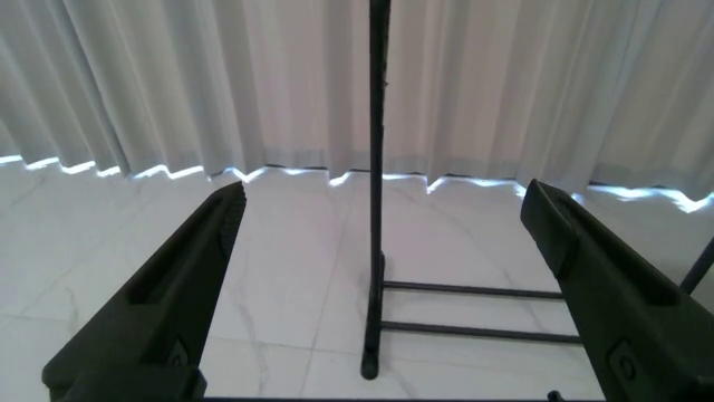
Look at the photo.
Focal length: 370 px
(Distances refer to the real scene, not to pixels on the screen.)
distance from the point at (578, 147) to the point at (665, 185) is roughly 415 millimeters
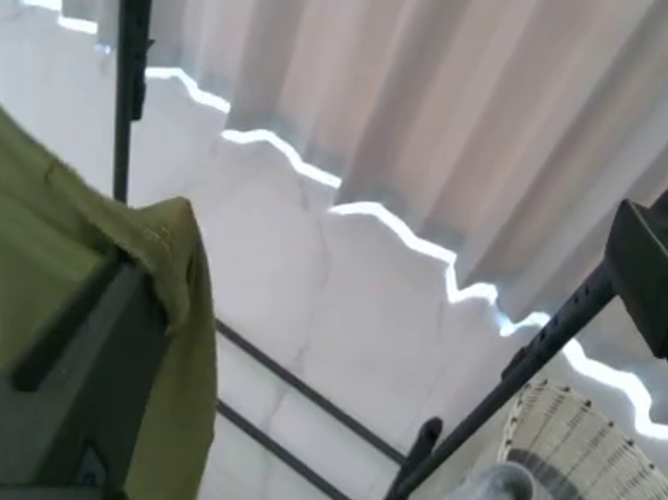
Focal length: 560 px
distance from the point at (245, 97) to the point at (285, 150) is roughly 197 millimeters
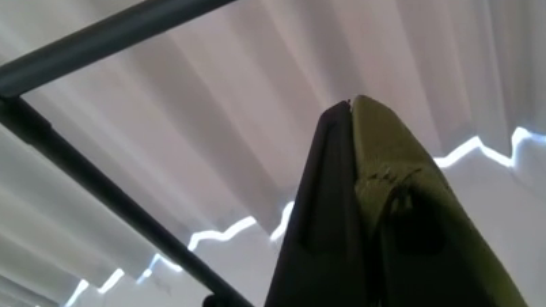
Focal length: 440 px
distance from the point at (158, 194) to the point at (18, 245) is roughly 525 millimeters
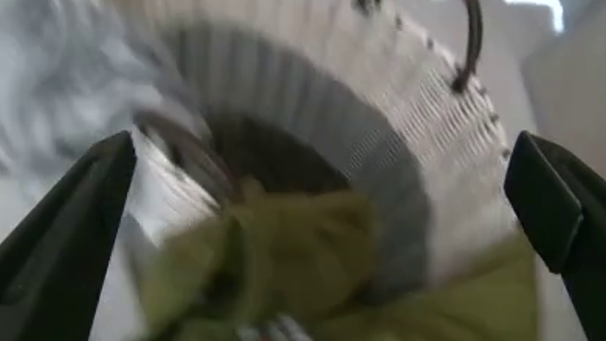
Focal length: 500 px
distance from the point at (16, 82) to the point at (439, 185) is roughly 432 millimeters
